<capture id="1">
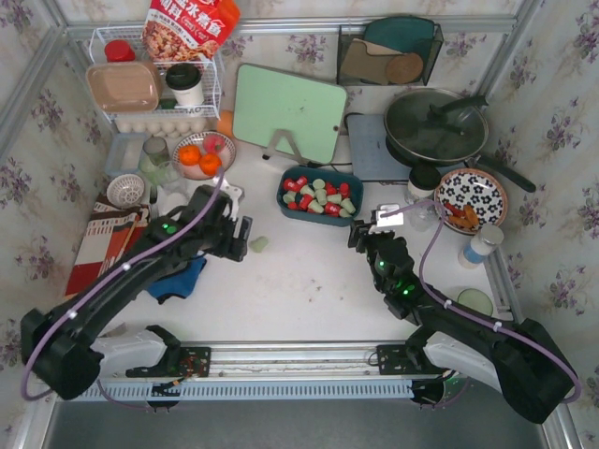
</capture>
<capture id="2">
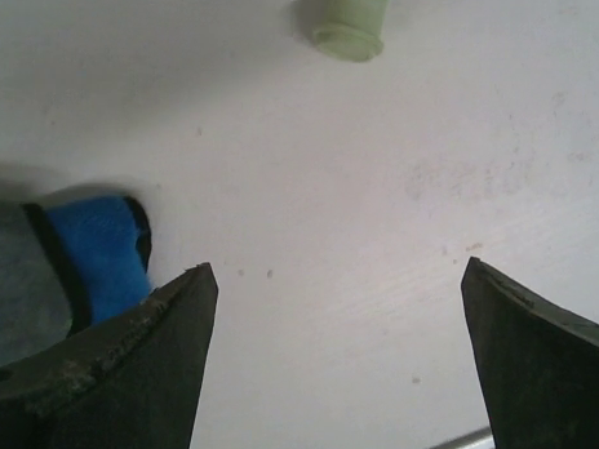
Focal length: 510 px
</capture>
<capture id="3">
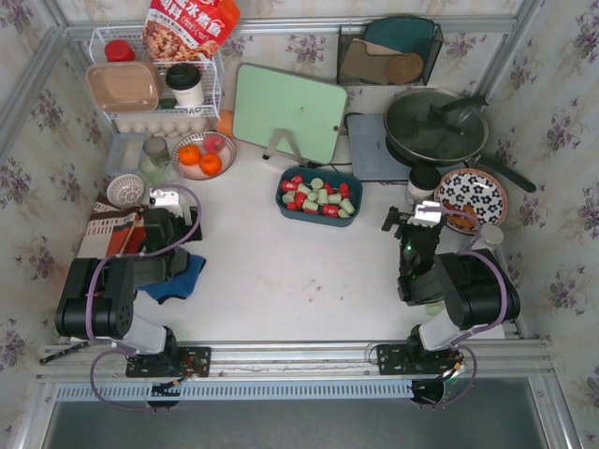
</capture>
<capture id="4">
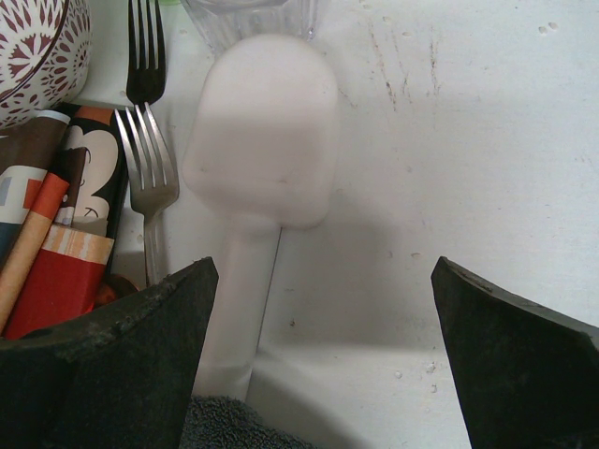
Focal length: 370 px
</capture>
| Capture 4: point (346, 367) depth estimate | 16.7 centimetres |
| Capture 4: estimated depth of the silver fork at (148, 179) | 19.6 centimetres |
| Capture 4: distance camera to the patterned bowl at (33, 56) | 16.0 centimetres |
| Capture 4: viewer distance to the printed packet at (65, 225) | 18.1 centimetres |
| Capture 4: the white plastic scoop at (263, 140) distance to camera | 15.4 centimetres |
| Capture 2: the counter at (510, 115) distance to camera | 27.7 centimetres |
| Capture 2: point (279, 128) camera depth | 27.8 centimetres |
